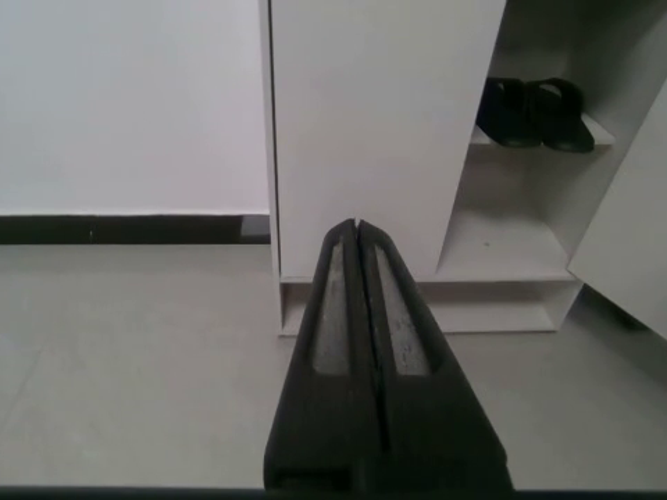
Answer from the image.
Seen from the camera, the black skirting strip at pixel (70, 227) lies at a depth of eighty-three centimetres.
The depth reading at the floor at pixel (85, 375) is sixty-five centimetres.
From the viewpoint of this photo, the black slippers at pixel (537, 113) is sixty-one centimetres away.
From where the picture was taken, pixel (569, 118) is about sixty-one centimetres away.
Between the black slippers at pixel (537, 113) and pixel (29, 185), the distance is eighty-two centimetres.
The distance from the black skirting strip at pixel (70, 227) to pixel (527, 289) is eighty-three centimetres.
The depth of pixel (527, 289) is eighty centimetres.
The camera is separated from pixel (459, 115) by fifty centimetres.
